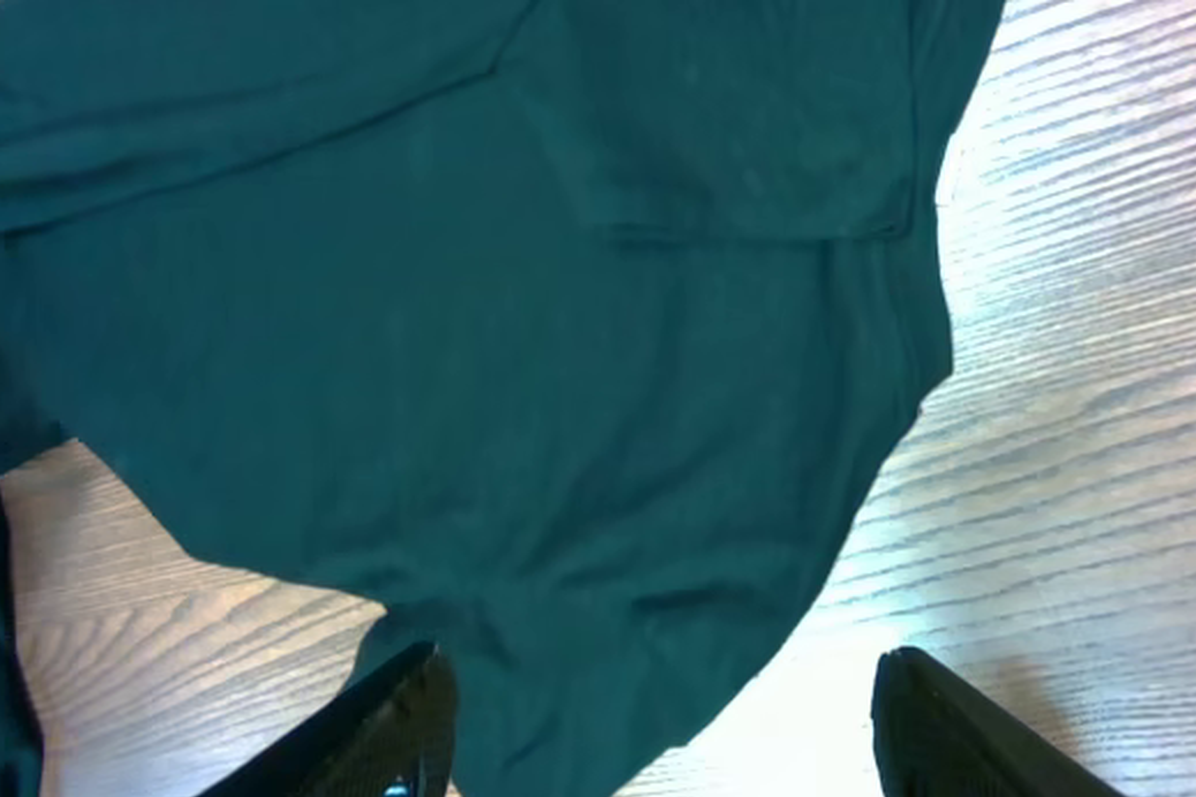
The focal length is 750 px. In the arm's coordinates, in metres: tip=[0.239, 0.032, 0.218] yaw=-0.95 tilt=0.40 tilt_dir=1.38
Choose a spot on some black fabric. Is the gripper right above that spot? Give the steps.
Black fabric: pixel (480, 325)
Spot straight below the gripper: (817, 419)
Offset right in the image ~ -0.157 m
Offset up in the image ~ 0.037 m
Image right, in the arm's axes = (cos(yaw), sin(yaw)) = (cos(-0.95), sin(-0.95)) = (0.582, -0.813)
Image up, in the arm's axes = (-sin(yaw), cos(yaw)) = (0.813, 0.582)
Move = offset right * image right + offset up * image up = -0.157 * (0.582, -0.813) + 0.037 * (0.813, 0.582) = (-0.061, 0.149) m
Target = tip + move = (0.239, 0.032) + (-0.061, 0.149) = (0.178, 0.181) m
Distance to move = sqrt((-0.061)**2 + 0.149**2) = 0.161 m
Lined up (within 0.02 m)? 0.161 >= 0.02, so no
